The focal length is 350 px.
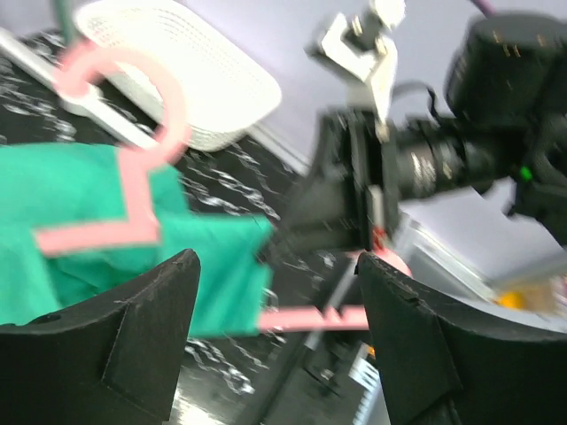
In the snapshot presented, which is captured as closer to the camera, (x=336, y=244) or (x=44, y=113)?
(x=336, y=244)

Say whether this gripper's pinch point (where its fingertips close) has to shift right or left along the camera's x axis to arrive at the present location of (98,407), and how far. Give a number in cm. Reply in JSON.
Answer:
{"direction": "left", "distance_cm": 3.8}

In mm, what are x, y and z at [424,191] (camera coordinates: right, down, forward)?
(100, -17, 246)

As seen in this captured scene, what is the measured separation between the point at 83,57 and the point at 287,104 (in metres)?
0.58

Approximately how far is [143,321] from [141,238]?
0.530 feet

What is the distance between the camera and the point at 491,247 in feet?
2.31

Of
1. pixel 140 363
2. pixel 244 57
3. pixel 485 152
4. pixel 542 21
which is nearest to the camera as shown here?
pixel 140 363

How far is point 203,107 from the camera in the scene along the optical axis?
2.294 ft

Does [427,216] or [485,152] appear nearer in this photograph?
[485,152]

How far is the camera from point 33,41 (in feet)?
2.07

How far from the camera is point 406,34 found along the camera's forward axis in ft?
1.80

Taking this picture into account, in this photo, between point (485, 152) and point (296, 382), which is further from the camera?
point (296, 382)

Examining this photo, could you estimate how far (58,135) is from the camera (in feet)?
1.83

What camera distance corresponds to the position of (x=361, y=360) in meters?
0.55

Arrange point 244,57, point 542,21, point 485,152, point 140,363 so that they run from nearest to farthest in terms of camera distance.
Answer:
point 140,363 < point 542,21 < point 485,152 < point 244,57

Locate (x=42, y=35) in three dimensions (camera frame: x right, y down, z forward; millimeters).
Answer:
(-459, -341, 647)

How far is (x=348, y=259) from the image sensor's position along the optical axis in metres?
0.65

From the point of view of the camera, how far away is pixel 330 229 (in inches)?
9.97

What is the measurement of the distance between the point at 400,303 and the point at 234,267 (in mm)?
196

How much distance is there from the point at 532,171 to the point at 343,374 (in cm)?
41.0

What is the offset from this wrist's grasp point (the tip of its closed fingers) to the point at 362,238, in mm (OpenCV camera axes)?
(58, -3, 100)

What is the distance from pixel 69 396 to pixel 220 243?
19.7cm

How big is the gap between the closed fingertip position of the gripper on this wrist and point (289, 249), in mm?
106

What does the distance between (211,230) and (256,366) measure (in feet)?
1.03

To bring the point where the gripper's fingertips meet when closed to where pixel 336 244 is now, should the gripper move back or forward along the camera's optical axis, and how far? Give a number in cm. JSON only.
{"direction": "forward", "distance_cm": 10.9}

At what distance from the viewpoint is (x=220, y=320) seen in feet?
1.00

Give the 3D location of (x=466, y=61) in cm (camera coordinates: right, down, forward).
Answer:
(11.4, -9.7, 21.5)
